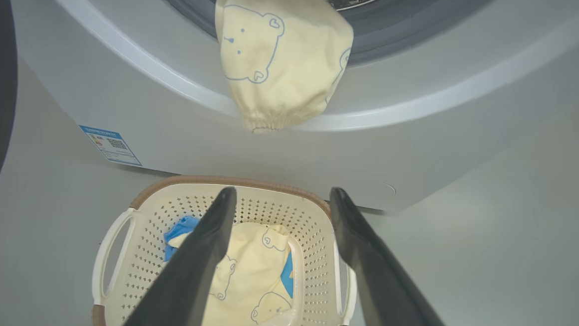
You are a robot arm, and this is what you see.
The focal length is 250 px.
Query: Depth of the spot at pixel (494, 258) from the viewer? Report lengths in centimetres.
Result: 51.9cm
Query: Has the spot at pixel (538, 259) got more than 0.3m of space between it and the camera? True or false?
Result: true
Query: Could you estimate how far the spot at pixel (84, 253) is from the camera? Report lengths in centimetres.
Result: 38.7cm
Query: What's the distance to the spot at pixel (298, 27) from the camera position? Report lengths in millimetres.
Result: 217mm
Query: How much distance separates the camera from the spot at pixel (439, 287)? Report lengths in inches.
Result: 18.3in
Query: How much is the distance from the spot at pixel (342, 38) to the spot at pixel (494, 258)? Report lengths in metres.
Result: 0.583m
